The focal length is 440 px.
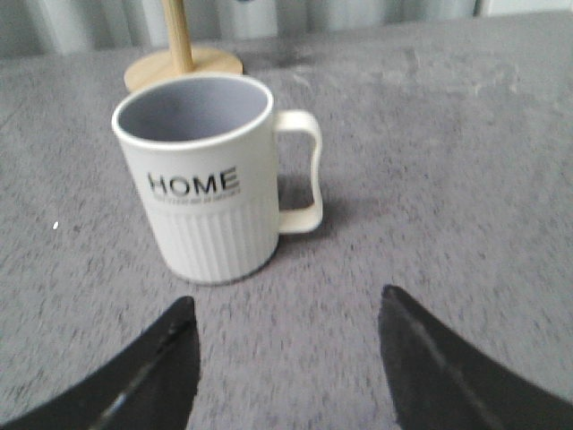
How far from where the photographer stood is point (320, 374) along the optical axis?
214 mm

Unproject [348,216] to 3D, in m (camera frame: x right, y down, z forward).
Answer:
(0.045, 0.008, 0.304)

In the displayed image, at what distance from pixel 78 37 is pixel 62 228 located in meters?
0.38

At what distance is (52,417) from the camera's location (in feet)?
0.21

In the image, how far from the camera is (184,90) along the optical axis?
0.857 feet

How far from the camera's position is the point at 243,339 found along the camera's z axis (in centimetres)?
23.1

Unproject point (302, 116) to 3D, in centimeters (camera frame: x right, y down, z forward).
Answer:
(1.0, -4.7, 23.8)

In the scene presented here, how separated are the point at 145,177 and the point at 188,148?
3.4 centimetres

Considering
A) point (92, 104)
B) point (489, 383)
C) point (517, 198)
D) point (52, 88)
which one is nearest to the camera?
point (489, 383)

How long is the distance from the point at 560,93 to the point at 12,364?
1.600 feet

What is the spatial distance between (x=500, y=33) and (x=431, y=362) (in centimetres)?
58.9

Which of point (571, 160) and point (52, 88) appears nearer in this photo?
point (571, 160)

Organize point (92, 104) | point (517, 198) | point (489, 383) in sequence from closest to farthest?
point (489, 383) → point (517, 198) → point (92, 104)

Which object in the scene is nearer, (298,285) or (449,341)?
(449,341)

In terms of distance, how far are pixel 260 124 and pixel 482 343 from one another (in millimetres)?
155

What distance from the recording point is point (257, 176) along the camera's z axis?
228 millimetres

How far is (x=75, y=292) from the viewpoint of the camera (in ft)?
0.86

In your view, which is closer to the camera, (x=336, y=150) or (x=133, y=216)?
(x=133, y=216)

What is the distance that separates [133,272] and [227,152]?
11.4cm

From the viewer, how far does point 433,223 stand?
0.29 meters

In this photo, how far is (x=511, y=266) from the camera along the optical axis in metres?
0.26

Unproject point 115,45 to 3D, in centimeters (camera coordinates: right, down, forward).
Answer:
(-23.1, -21.9, 61.2)

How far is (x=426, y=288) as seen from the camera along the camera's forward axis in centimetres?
25.1
